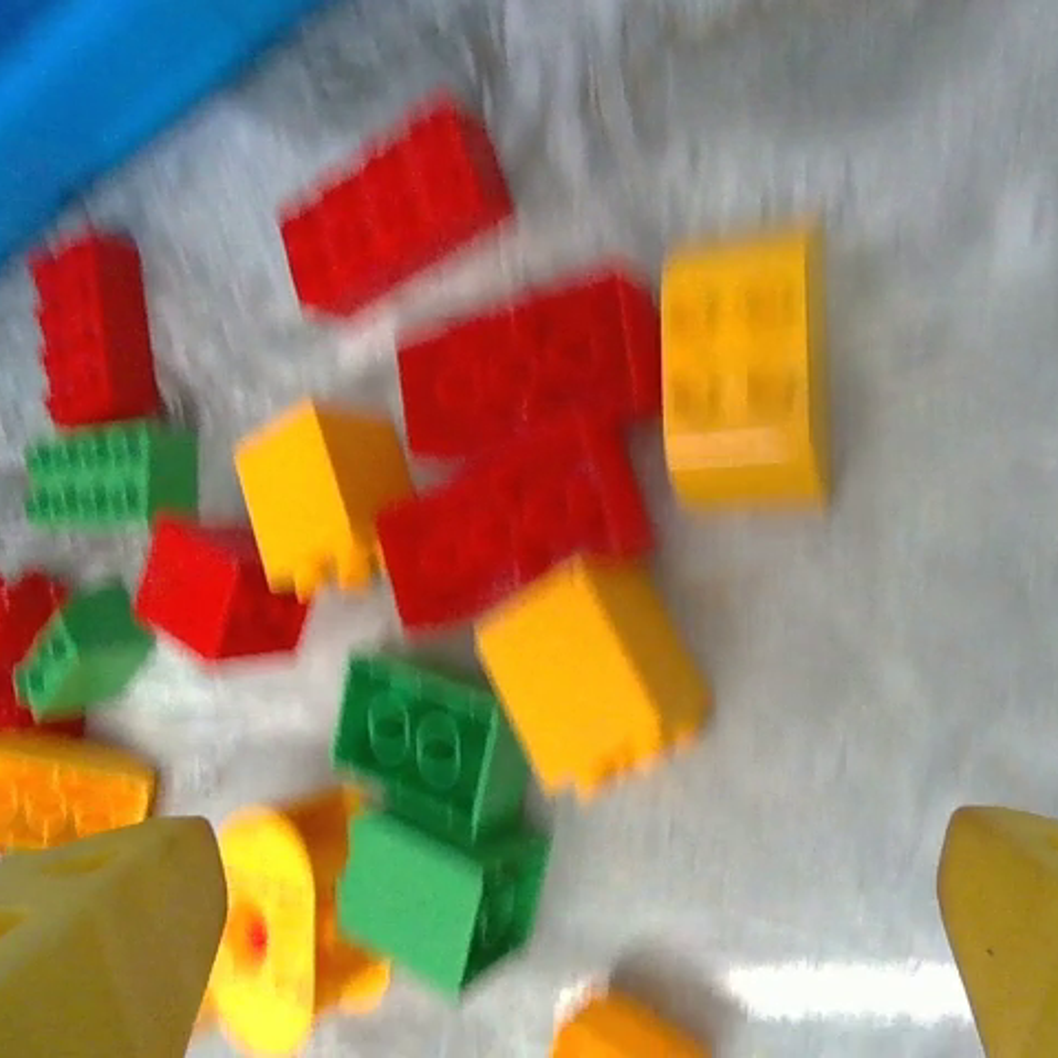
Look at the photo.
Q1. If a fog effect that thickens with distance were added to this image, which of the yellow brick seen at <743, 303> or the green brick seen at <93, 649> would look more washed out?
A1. the green brick

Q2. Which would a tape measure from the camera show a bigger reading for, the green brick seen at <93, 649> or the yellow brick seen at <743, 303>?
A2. the green brick

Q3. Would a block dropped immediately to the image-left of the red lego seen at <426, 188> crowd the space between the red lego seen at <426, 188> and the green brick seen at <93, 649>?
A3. yes

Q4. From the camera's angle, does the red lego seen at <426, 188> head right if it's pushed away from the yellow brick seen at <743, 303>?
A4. no

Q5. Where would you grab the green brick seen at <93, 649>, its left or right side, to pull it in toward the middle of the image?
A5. right

